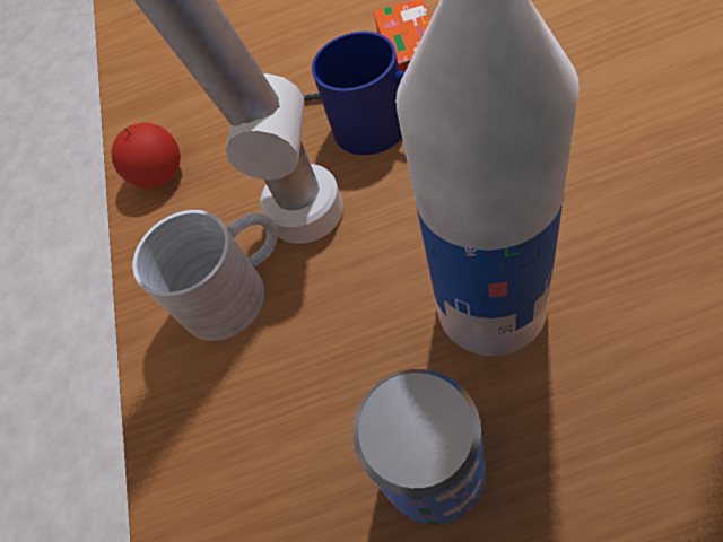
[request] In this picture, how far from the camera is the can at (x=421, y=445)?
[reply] 32.9 centimetres or so.
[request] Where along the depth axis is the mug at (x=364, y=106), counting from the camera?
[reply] 54.2 centimetres or so.
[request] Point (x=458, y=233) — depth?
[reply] I'd estimate 32.7 centimetres.
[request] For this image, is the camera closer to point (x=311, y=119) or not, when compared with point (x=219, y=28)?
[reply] nope
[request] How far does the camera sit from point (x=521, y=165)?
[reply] About 27.4 centimetres.
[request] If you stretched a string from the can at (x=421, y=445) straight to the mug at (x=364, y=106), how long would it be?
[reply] Just about 33.0 centimetres.
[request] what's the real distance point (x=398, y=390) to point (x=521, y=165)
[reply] Roughly 15.1 centimetres.
